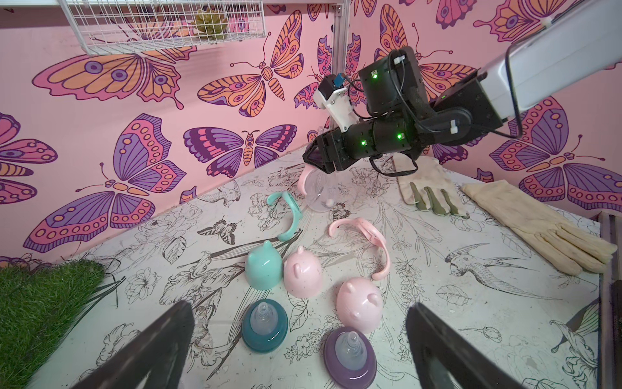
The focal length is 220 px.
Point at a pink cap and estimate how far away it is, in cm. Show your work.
Pixel: (303, 266)
Opposite edges: (283, 271), (321, 271)
Size in pixels = 321 - 283 = 38 px
Physical size: about 6.3 cm
Depth = focal length * physical size / size in pixels = 220 * 6.3 / 38 = 36.5 cm
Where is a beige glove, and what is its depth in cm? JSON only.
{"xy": [495, 193], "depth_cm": 51.9}
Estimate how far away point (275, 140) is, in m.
0.723
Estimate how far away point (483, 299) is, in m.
0.344
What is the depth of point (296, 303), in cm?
35.1
